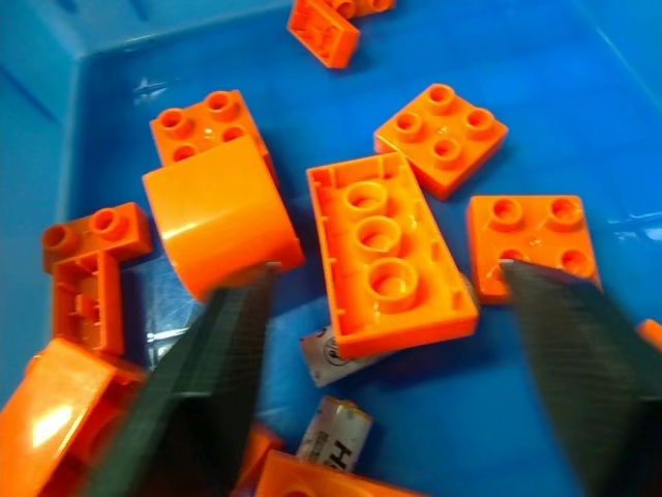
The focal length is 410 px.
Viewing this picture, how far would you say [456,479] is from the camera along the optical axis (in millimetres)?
101

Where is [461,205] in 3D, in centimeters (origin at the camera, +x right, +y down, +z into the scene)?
(4.5, -1.4, 13.5)

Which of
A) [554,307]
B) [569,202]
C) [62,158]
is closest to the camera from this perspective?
[554,307]

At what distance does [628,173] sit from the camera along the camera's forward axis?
0.134 meters

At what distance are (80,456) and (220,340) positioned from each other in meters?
0.045

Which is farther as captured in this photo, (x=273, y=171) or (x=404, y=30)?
(x=404, y=30)

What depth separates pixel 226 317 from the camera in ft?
0.243

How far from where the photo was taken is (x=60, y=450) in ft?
0.264

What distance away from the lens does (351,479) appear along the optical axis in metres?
0.090

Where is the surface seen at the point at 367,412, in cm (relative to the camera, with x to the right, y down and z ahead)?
(1.1, 4.4, 11.0)

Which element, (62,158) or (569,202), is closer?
(569,202)

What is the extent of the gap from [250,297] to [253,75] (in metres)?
0.122

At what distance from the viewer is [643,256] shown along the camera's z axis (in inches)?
4.79

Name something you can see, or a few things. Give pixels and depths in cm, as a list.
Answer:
- battery [333, 429]: 10.1 cm

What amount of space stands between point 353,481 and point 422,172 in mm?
92

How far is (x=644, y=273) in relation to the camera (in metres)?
0.119

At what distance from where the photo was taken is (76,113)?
0.167 meters

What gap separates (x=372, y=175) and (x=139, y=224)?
0.077 meters
